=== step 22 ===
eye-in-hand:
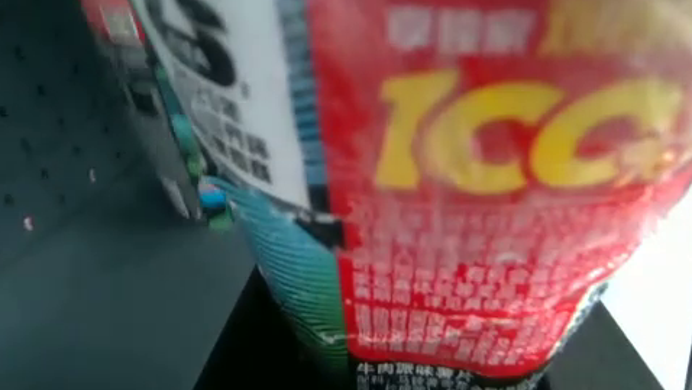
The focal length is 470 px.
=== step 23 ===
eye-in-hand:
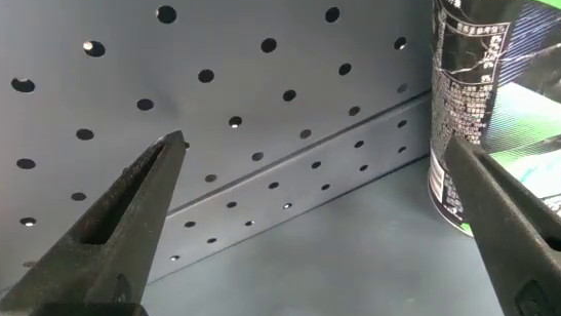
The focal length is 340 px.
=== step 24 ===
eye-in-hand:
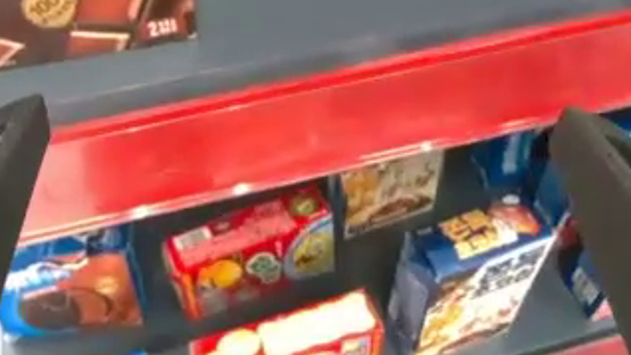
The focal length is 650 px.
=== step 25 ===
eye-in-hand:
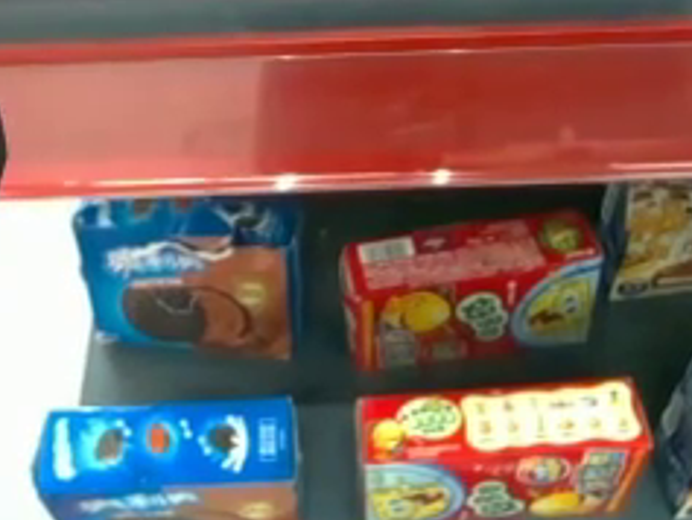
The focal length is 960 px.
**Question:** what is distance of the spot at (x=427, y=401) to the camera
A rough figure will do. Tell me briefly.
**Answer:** I'd say 506 millimetres.

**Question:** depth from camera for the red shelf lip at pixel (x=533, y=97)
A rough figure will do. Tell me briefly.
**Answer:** Depth: 226 millimetres.

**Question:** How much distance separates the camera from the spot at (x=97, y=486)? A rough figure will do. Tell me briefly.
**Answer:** 482 millimetres, roughly.

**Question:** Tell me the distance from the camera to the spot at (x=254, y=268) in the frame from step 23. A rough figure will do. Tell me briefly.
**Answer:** That's 199 millimetres.

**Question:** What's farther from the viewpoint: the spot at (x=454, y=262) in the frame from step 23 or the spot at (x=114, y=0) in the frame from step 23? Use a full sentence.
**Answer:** The spot at (x=454, y=262) in the frame from step 23, it's more distant.

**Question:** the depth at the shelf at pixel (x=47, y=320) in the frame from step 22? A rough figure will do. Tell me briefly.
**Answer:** That's 294 millimetres.

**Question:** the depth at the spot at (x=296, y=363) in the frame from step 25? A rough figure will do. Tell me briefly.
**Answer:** It's roughly 609 millimetres from the lens.

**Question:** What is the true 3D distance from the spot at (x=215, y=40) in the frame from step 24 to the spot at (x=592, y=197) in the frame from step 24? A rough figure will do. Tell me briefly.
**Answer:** 158 millimetres or so.

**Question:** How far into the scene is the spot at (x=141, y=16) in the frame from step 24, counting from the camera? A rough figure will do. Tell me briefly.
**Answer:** Somewhere near 225 millimetres.

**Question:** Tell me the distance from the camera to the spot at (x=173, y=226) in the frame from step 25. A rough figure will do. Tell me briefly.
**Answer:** That's 545 millimetres.

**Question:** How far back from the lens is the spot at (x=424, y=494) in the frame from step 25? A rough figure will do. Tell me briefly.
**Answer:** Depth: 513 millimetres.

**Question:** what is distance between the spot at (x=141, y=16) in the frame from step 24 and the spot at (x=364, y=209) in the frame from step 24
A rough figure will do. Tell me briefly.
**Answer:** Looks like 427 millimetres.

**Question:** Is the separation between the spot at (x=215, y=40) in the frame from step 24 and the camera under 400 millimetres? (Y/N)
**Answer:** Y

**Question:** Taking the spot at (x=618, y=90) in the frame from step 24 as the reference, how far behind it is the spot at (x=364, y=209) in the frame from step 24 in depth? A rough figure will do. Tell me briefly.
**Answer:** My estimate is 356 millimetres.

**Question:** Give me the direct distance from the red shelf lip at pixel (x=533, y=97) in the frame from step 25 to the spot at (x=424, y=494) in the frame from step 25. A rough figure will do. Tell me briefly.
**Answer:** The distance is about 329 millimetres.

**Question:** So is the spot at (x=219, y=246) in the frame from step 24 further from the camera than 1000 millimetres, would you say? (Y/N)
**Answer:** N

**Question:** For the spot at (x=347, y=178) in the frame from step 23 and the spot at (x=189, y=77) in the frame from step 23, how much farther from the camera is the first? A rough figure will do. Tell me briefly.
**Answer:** Close to 74 millimetres.

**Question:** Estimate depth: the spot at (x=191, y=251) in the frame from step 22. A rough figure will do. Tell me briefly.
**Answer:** It's roughly 329 millimetres from the lens.

